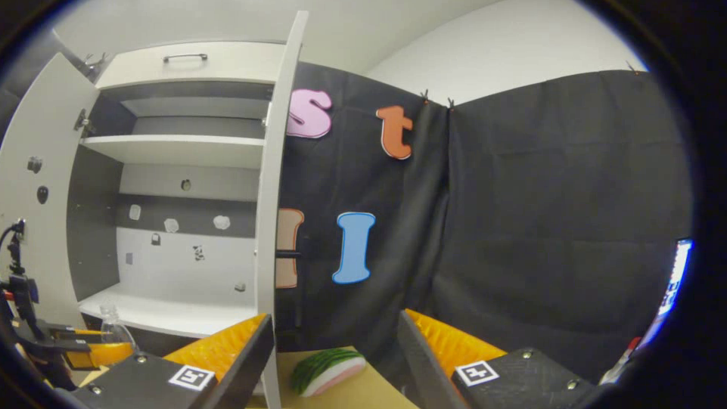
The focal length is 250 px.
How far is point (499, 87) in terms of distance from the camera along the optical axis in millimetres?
1019

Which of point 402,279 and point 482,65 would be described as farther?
point 482,65

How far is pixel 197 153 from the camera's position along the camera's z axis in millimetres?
446

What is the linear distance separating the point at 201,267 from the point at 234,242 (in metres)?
0.140

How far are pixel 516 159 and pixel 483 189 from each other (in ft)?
0.666

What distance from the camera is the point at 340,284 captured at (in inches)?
34.69

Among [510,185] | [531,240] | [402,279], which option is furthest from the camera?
[402,279]

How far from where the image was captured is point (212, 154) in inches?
18.36

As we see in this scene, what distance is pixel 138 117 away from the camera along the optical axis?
1.534ft

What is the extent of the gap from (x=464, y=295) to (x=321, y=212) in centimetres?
70.7

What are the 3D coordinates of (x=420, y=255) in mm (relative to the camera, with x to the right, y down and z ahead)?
(255, 246, 1017)

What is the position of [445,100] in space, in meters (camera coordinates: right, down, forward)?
(0.449, -0.622, 1.136)

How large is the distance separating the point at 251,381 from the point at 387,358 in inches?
47.53

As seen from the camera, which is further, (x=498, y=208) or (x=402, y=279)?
(x=402, y=279)

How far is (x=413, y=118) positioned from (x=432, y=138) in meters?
0.137

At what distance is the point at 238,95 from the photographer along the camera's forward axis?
463mm

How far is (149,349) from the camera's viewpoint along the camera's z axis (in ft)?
1.455

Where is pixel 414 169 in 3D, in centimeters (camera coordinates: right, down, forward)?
(22.0, -16.7, 100.3)

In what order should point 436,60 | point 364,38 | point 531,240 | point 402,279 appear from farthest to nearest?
point 364,38 → point 436,60 → point 402,279 → point 531,240

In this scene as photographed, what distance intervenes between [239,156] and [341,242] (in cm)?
52.3

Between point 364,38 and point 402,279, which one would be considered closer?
point 402,279

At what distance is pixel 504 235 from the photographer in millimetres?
816

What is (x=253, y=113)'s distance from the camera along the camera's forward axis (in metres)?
0.595
